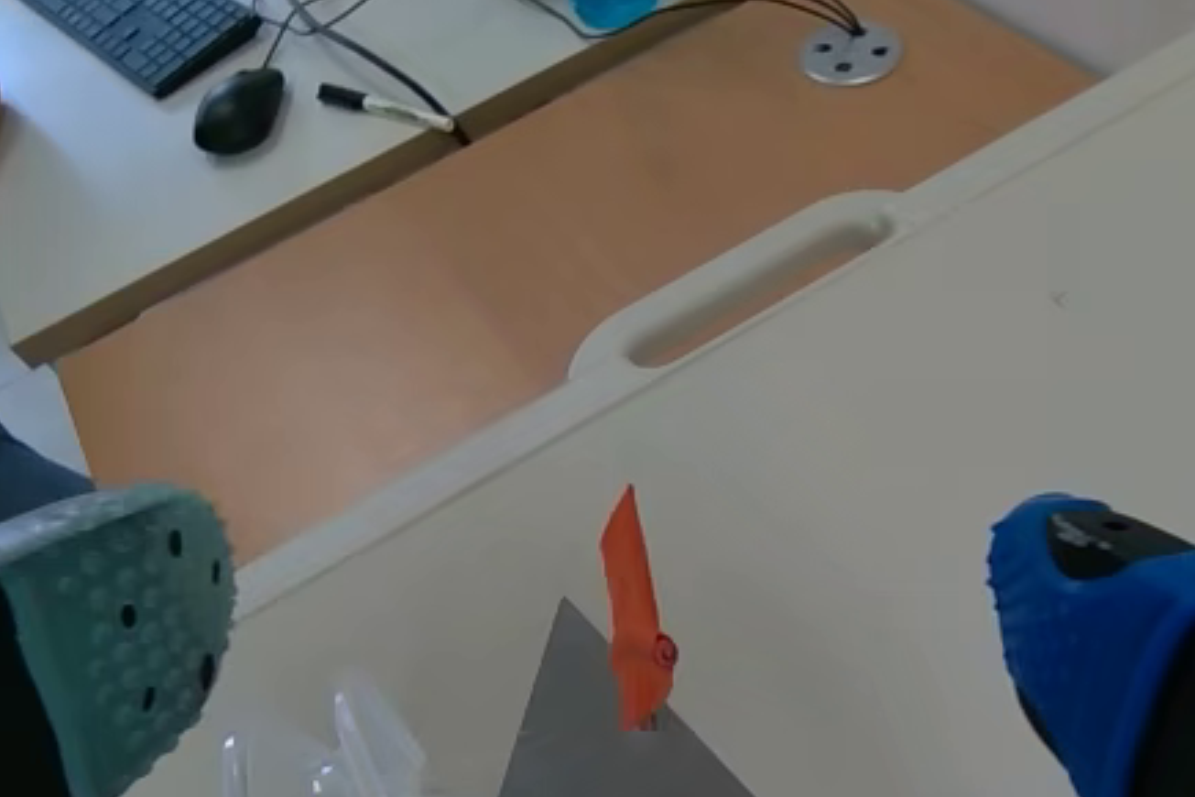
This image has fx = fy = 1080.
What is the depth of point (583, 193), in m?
0.745
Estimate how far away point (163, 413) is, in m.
0.693
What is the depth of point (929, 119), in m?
0.729
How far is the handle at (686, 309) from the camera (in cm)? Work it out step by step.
Actual size ≈ 12.7 cm
Edges: (570, 372), (897, 197)
Apparent size = sqrt((897 - 570)^2 + (372 - 197)^2) = 371 px
Depth = focal length * actual size / apparent size = 1080 * 12.7 / 371 = 37.0 cm
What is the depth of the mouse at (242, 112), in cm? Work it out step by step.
Actual size ≈ 5.9 cm
Edges: (199, 112), (278, 112)
Apparent size = 278 - 199 = 79 px
Depth = focal length * actual size / apparent size = 1080 * 5.9 / 79 = 80.7 cm
